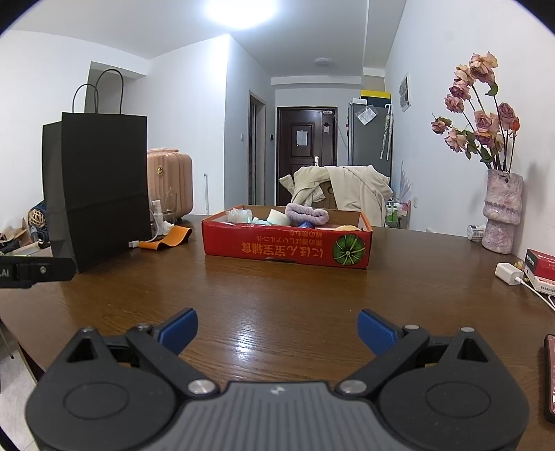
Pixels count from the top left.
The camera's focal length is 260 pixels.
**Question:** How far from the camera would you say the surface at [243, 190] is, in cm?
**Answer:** 356.5

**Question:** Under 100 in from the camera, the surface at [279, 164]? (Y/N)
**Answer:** N

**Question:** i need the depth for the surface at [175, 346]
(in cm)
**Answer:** 10.1

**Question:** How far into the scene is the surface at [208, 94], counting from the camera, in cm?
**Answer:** 263.3

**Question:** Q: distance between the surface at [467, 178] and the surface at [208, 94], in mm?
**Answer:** 2885

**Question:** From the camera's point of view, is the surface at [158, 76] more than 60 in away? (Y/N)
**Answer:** Y

